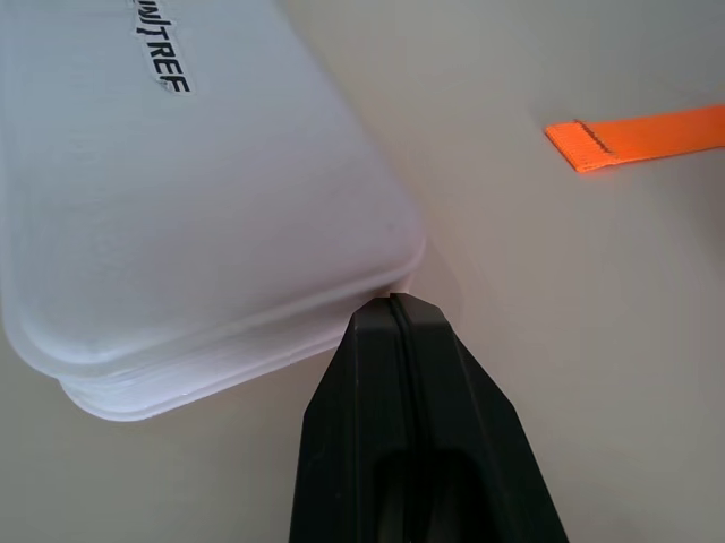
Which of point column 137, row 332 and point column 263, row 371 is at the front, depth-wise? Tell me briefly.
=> Looks like point column 137, row 332.
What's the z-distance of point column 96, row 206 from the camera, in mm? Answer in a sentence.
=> I'd estimate 91 millimeters.
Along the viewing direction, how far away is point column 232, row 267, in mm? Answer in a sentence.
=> Point column 232, row 267 sits about 87 millimeters away.
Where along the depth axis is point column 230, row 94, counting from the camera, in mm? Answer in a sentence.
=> Point column 230, row 94 sits about 119 millimeters away.
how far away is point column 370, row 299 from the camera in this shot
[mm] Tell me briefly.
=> Maybe 94 millimeters.
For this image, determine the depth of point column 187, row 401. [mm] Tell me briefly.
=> Somewhere near 100 millimeters.
